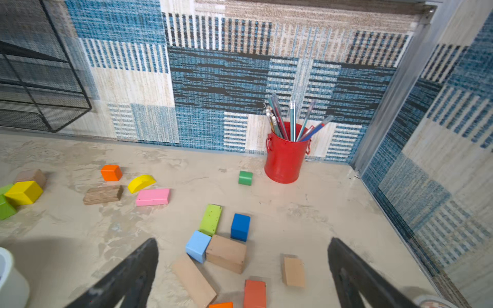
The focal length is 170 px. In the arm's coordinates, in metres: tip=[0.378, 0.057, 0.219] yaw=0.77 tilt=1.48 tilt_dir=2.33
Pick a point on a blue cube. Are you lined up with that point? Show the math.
Blue cube: at (197, 244)
Where the gripper would land, going straight down: below the image
Error right in the image ~ -0.062 m
Error up in the image ~ 0.105 m
Image right, in the arm's axes = (cos(yaw), sin(yaw)) = (cos(0.77), sin(0.77)) = (0.718, 0.696)
Image up, in the arm's axes = (-sin(yaw), cos(yaw)) = (-0.696, 0.718)
Move = error right * image right + error up * image up = -0.062 * (0.718, 0.696) + 0.105 * (-0.696, 0.718) = (-0.118, 0.032) m
Target = tip + move = (0.378, 0.057) + (-0.118, 0.032) = (0.260, 0.089) m
Length of the move = sqrt((-0.118)**2 + 0.032**2) = 0.122 m
Lined up (within 0.02 m)? 0.122 >= 0.02, so no
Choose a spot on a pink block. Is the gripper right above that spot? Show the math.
Pink block: at (149, 197)
Where the gripper would land, going straight down: below the image
Error right in the image ~ -0.181 m
Error up in the image ~ 0.199 m
Image right, in the arm's axes = (cos(yaw), sin(yaw)) = (cos(0.77), sin(0.77)) = (0.718, 0.696)
Image up, in the arm's axes = (-sin(yaw), cos(yaw)) = (-0.696, 0.718)
Move = error right * image right + error up * image up = -0.181 * (0.718, 0.696) + 0.199 * (-0.696, 0.718) = (-0.268, 0.017) m
Target = tip + move = (0.378, 0.057) + (-0.268, 0.017) = (0.110, 0.074) m
Length of the move = sqrt((-0.268)**2 + 0.017**2) = 0.269 m
Lined up (within 0.02 m)? 0.269 >= 0.02, so no
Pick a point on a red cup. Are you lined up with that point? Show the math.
Red cup: at (286, 152)
Where the gripper would land, going straight down: below the image
Error right in the image ~ 0.100 m
Error up in the image ~ 0.277 m
Image right, in the arm's axes = (cos(yaw), sin(yaw)) = (cos(0.77), sin(0.77)) = (0.718, 0.696)
Image up, in the arm's axes = (-sin(yaw), cos(yaw)) = (-0.696, 0.718)
Move = error right * image right + error up * image up = 0.100 * (0.718, 0.696) + 0.277 * (-0.696, 0.718) = (-0.121, 0.268) m
Target = tip + move = (0.378, 0.057) + (-0.121, 0.268) = (0.257, 0.325) m
Length of the move = sqrt((-0.121)**2 + 0.268**2) = 0.294 m
Lined up (within 0.02 m)? 0.294 >= 0.02, so no
